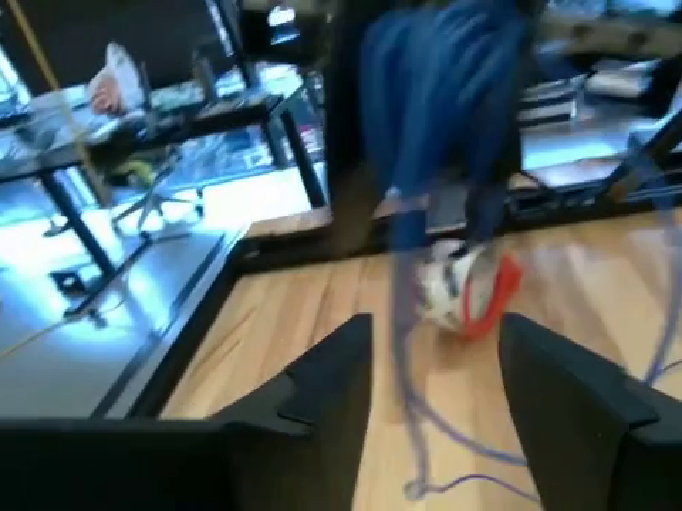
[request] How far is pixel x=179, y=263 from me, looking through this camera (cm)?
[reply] 274.9 centimetres.
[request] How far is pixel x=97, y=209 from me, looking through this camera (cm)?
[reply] 321.2 centimetres.
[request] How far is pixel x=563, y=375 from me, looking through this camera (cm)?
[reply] 6.8 centimetres.
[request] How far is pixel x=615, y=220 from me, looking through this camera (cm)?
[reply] 52.5 centimetres.
